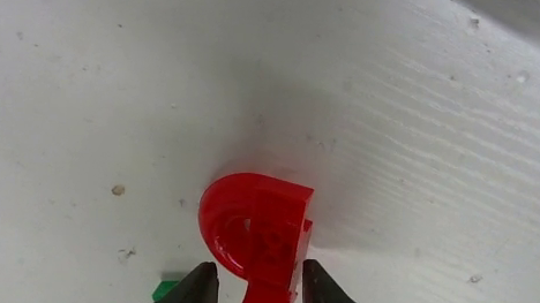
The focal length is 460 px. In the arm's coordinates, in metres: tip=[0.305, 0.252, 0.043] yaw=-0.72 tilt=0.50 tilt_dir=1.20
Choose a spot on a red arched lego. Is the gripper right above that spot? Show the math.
Red arched lego: at (254, 225)
Spot straight below the gripper: (259, 270)
Error right in the picture ~ 0.000 m
Error up in the picture ~ 0.020 m
Picture right, in the arm's axes = (cos(yaw), sin(yaw)) = (cos(-0.72), sin(-0.72)) = (0.752, -0.659)
Picture up, in the arm's axes = (-sin(yaw), cos(yaw)) = (0.659, 0.752)
Move = error right * picture right + error up * picture up = 0.000 * (0.752, -0.659) + 0.020 * (0.659, 0.752) = (0.013, 0.015) m
Goal = tip + move = (0.305, 0.252) + (0.013, 0.015) = (0.318, 0.267) m
Distance to move = sqrt(0.013**2 + 0.015**2) = 0.01985 m
Lined up (within 0.02 m)? 0.01985 < 0.02, so yes
